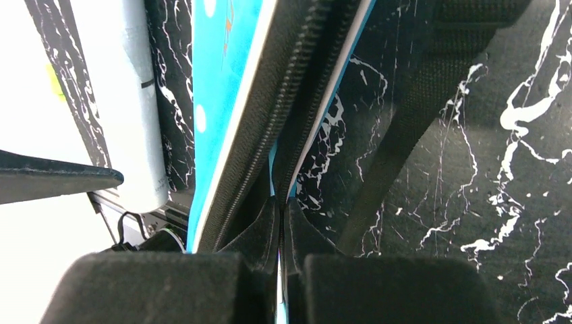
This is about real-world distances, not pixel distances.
How much distance lies between pixel x=545, y=140 and pixel x=502, y=93, point to point?
about 0.037m
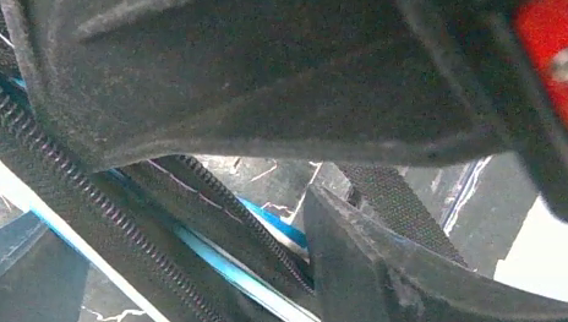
How much distance lies between pixel x=219, y=65 and pixel x=485, y=191, point to point?
about 0.336m
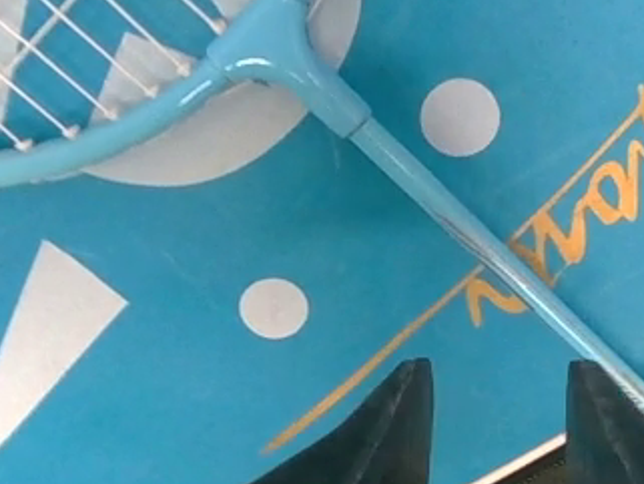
How much distance lies between pixel x=494, y=352 and pixel x=412, y=438, point to point?
about 0.104m
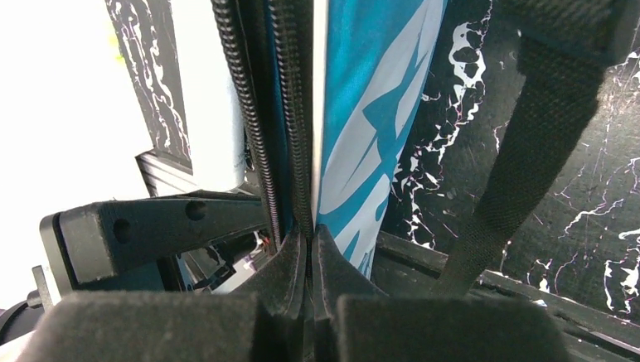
How much distance lies between pixel x=522, y=277 and pixel x=165, y=37, point to point?
about 0.494m
